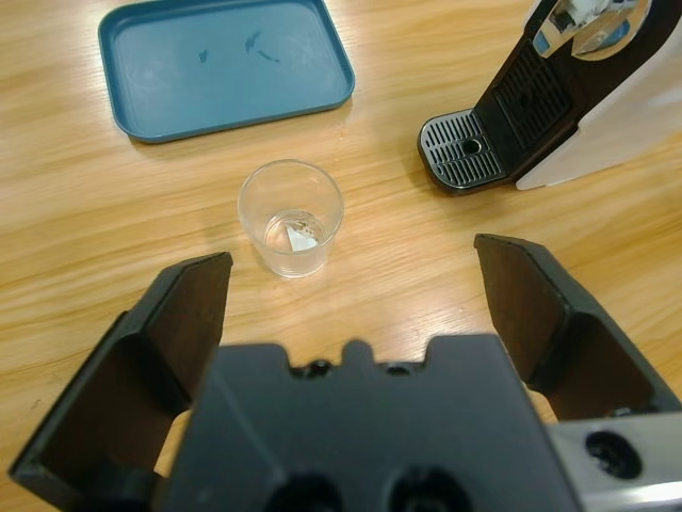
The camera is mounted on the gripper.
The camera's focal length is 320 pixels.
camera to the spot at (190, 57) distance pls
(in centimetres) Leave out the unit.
32.6
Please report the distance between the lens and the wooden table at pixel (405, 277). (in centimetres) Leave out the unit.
30.6
